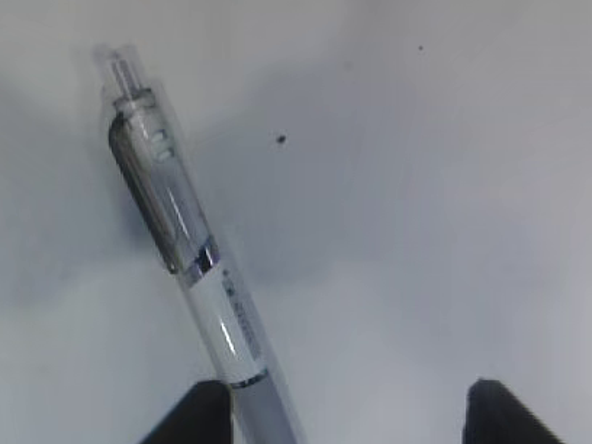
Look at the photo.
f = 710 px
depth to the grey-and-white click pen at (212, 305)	7.7 in
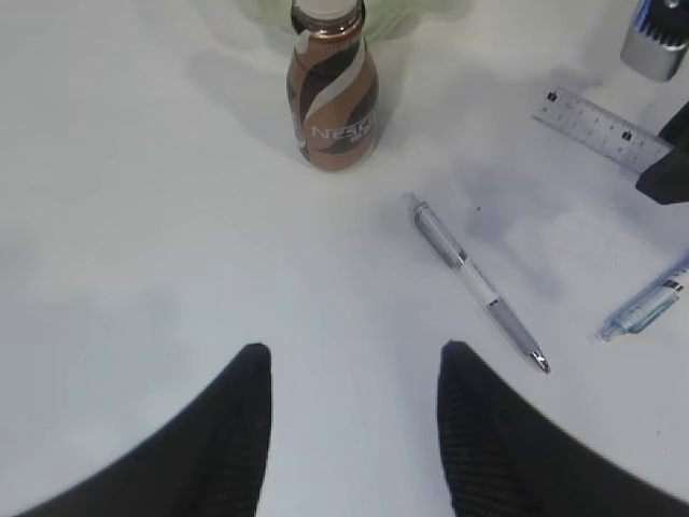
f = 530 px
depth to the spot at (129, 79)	16.3 in
